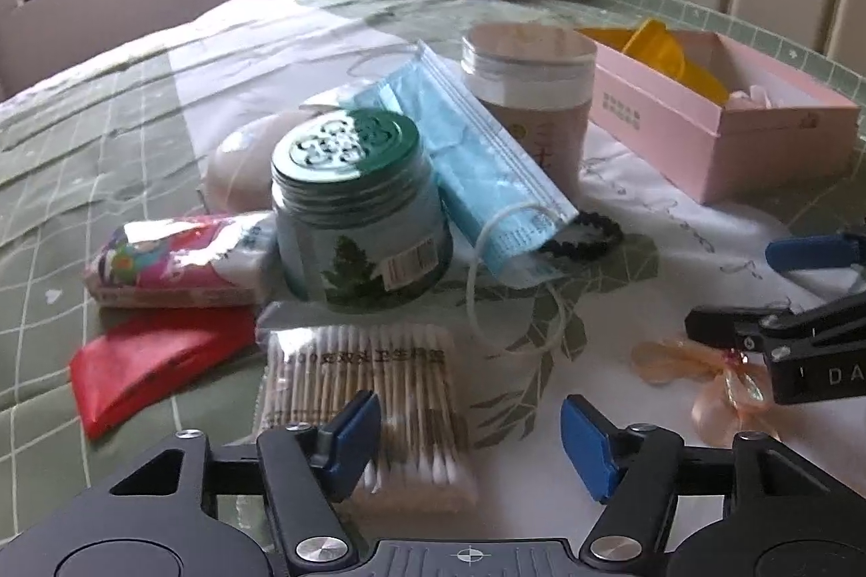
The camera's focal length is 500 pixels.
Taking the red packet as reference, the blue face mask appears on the right side in the photo.
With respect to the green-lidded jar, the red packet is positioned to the left in the frame.
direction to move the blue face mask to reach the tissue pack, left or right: left
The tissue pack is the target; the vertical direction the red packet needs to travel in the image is up.
